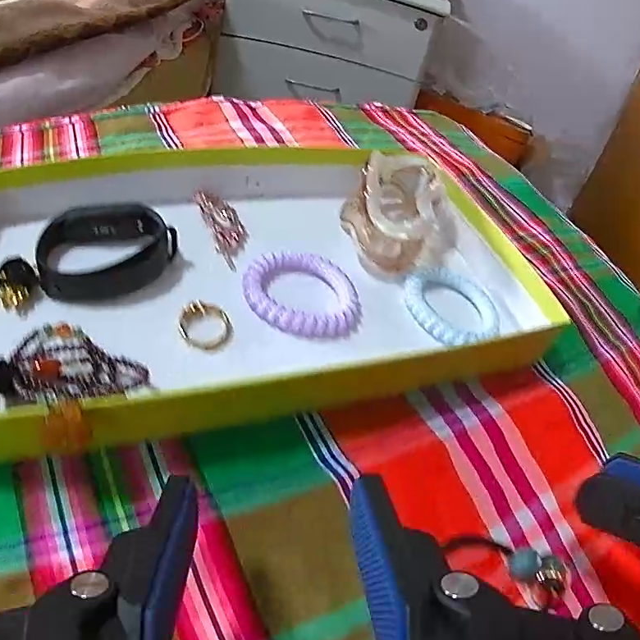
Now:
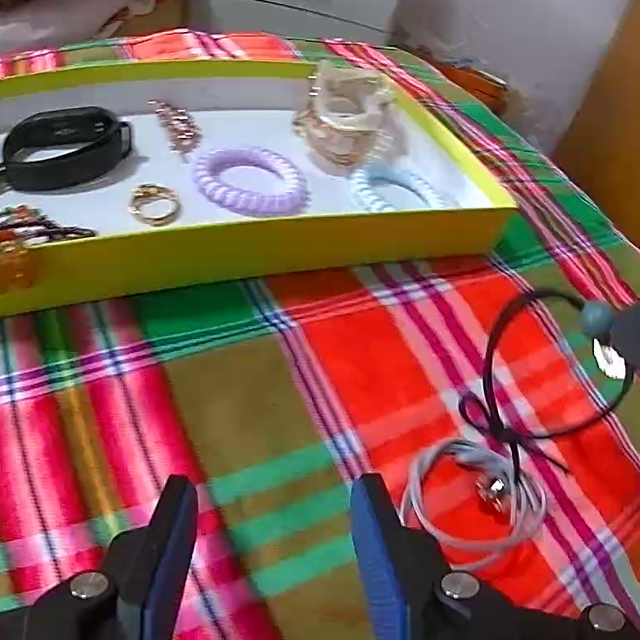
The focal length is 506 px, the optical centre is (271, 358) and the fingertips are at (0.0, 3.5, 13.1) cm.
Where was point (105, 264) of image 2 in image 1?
[160, 411]
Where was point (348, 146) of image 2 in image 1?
[399, 248]
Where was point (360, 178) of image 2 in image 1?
[413, 288]
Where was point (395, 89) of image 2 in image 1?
[442, 175]
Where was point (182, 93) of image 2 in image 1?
[225, 181]
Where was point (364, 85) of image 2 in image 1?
[414, 174]
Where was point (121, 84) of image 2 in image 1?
[162, 172]
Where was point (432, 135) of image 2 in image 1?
[481, 232]
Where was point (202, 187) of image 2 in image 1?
[253, 305]
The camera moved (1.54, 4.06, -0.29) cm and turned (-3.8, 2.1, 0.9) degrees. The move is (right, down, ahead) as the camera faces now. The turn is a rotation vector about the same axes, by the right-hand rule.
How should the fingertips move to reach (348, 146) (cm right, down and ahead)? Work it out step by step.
Same point in image 1: (399, 248)
Lens distortion: too large to triangulate
Depth ≈ 24.3 cm
Right of the camera ≈ 4.0 cm
Down from the camera ≈ -11.0 cm
Offset = (right, down, depth) − fingertips = (4.0, -11.0, 24.3) − (0.0, 3.5, 13.1) = (4.0, -14.5, 11.2) cm
Is that point where the fingertips would close? no
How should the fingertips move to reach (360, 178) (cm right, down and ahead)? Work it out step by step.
Same point in image 1: (413, 288)
Lens distortion: too large to triangulate
Depth ≈ 24.8 cm
Right of the camera ≈ 4.6 cm
Down from the camera ≈ -9.3 cm
Offset = (right, down, depth) − fingertips = (4.6, -9.3, 24.8) − (0.0, 3.5, 13.1) = (4.6, -12.8, 11.7) cm
Is that point where the fingertips would close? no
